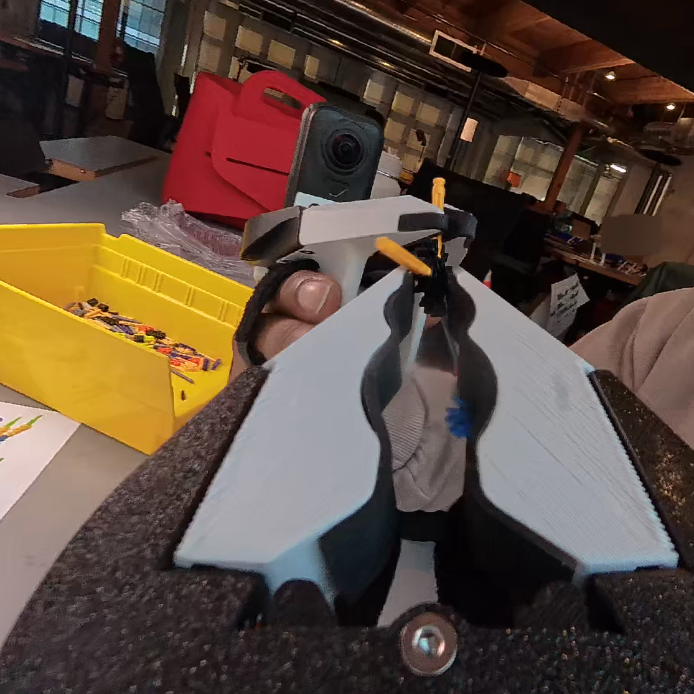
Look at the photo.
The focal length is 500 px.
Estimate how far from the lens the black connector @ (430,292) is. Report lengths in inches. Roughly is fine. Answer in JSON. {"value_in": 6}
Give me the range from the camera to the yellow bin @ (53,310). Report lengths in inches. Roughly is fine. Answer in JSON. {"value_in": 18}
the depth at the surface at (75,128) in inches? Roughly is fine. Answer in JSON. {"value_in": 186}
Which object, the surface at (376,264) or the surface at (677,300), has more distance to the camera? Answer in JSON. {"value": "surface at (677,300)"}
